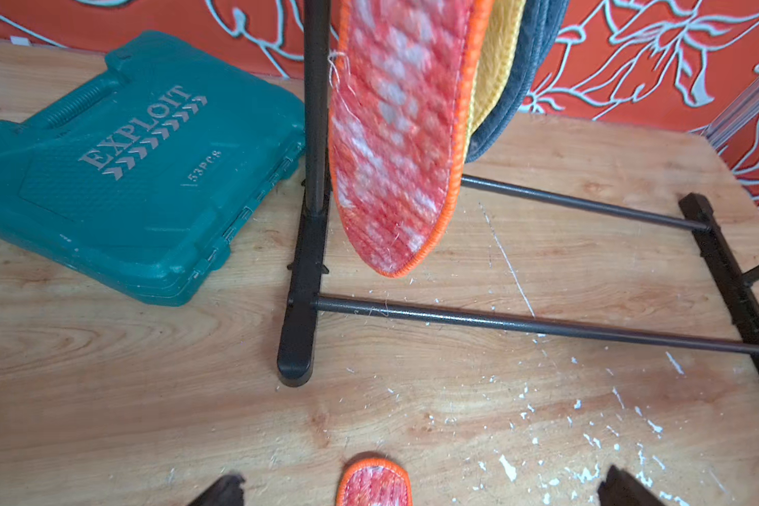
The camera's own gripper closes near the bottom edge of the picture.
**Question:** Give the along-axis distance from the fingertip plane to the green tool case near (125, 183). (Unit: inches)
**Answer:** 9 inches

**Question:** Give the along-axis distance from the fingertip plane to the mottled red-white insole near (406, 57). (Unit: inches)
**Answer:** 3 inches

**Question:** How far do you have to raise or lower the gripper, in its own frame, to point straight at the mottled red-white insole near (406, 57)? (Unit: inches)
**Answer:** 4 inches up

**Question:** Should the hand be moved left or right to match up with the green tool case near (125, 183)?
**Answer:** Left

